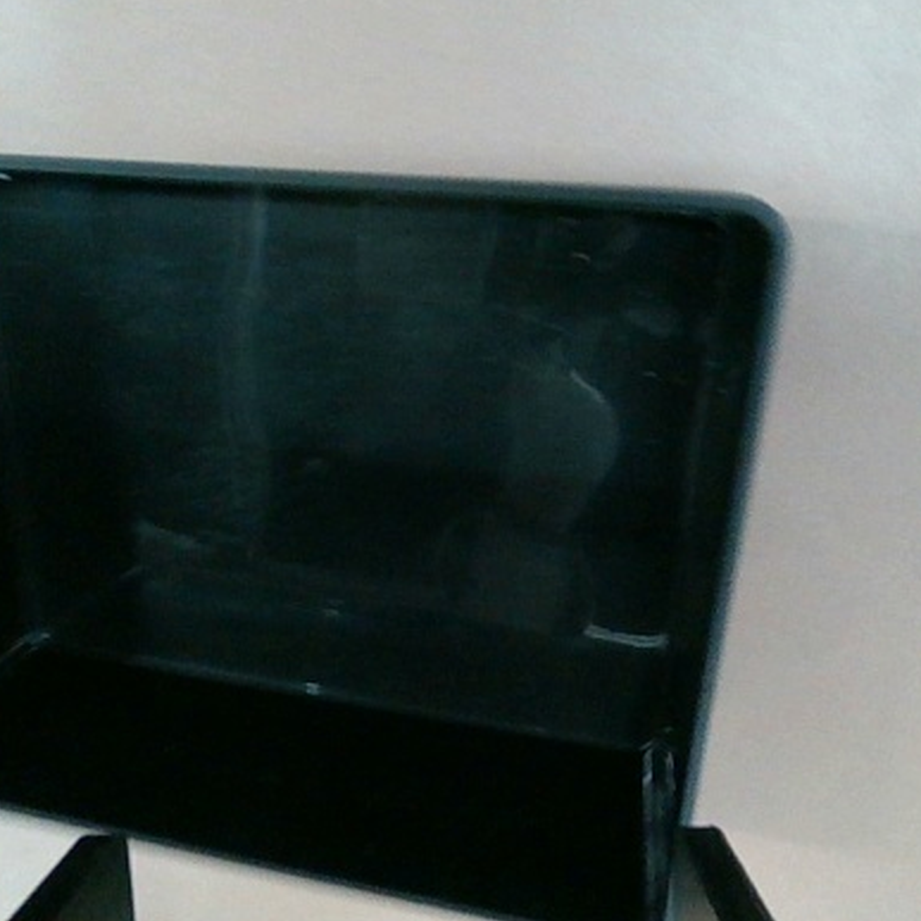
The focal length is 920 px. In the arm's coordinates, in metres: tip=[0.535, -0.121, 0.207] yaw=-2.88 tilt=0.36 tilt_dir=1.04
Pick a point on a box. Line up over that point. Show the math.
Box: at (296, 531)
Where the gripper would land: (572, 471)
Gap right in the image ≈ -0.118 m
Gap up in the image ≈ -0.037 m
Image right, in the arm's axes = (cos(yaw), sin(yaw)) = (cos(-2.88), sin(-2.88)) = (-0.966, -0.259)
Image up, in the arm's axes = (-sin(yaw), cos(yaw)) = (0.259, -0.966)
Move = gap right · image right + gap up · image up = -0.118 · (-0.966, -0.259) + (-0.037) · (0.259, -0.966) = (0.104, 0.066) m
Target = tip + move = (0.535, -0.121) + (0.104, 0.066) = (0.639, -0.055) m
Length of the move = √(0.104² + 0.066²) = 0.123 m
Already lined up (within 0.02 m)? 0.123 ≥ 0.02, so no
